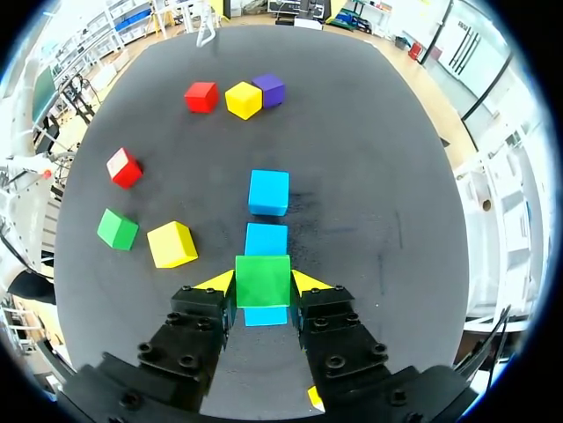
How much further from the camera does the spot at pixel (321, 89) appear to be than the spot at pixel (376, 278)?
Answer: approx. 7.5 centimetres
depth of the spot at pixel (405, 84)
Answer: approx. 26.8 centimetres
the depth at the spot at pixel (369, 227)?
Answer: approx. 16.8 centimetres
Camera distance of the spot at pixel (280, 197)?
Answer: approx. 14.3 centimetres
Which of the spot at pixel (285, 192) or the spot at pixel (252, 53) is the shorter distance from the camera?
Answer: the spot at pixel (285, 192)
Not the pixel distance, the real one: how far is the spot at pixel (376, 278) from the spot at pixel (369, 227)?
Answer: approx. 5.3 centimetres
